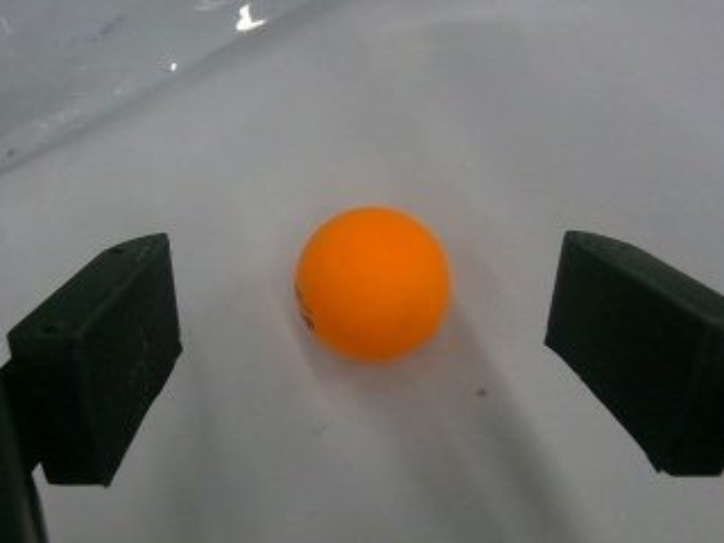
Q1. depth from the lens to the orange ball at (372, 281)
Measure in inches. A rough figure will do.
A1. In this image, the depth of the orange ball at (372, 281) is roughly 5 inches.

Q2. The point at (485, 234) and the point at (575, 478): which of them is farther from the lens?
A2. Comparing the point at (485, 234) with the point at (575, 478), the object at greater depth is the point at (485, 234).

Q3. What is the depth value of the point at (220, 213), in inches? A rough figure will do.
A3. Measured from the camera, the point at (220, 213) is 6 inches away.

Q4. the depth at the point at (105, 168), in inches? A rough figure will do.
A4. The point at (105, 168) is at a depth of 7 inches.

